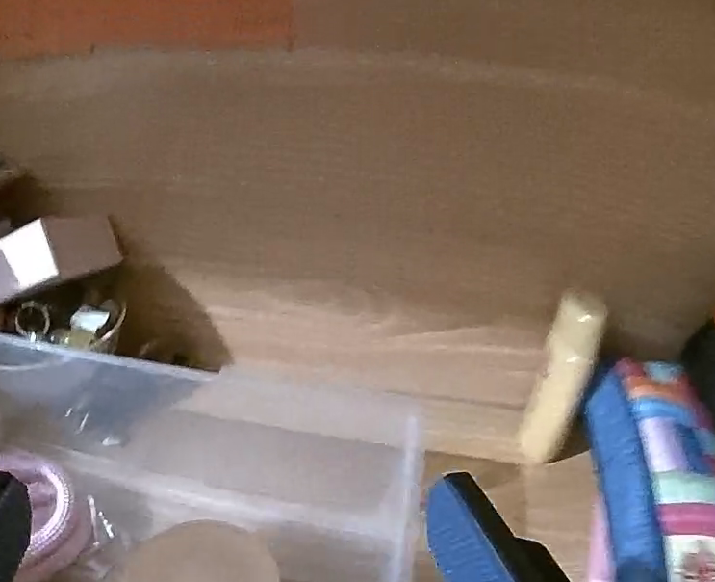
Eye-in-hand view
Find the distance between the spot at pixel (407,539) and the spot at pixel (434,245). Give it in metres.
About 0.184 metres, straight-line.
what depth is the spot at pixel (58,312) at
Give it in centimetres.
That's 32.2 centimetres.
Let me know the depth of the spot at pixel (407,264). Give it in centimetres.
About 35.1 centimetres from the camera.
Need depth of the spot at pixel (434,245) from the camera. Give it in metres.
Its depth is about 0.343 metres.
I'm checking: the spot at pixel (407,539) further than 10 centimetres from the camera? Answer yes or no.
yes
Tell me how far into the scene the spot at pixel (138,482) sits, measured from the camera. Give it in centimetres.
Its depth is about 29.4 centimetres.
